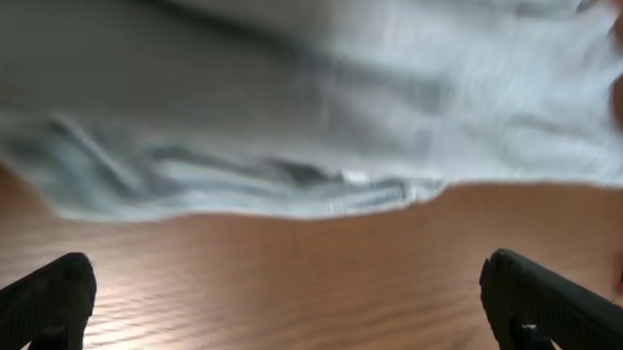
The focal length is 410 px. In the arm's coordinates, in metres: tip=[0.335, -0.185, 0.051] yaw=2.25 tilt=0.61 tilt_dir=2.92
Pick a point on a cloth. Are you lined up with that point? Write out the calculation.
Cloth: at (350, 37)
Going straight down, the gripper lands at: (203, 204)
Offset right in the image ≈ 0.064 m
Offset up in the image ≈ 0.064 m
Image right, in the arm's axes = (cos(yaw), sin(yaw)) = (cos(2.25), sin(2.25)) = (-0.628, 0.778)
Image up, in the arm's axes = (-sin(yaw), cos(yaw)) = (-0.778, -0.628)
Move = offset right · image right + offset up · image up = 0.064 · (-0.628, 0.778) + 0.064 · (-0.778, -0.628) = (-0.090, 0.010) m
Goal = tip + move = (0.335, -0.185) + (-0.090, 0.010) = (0.245, -0.175) m
Length of the move = √((-0.090)² + 0.010²) = 0.091 m
Lined up (within 0.02 m)? 0.091 ≥ 0.02, so no
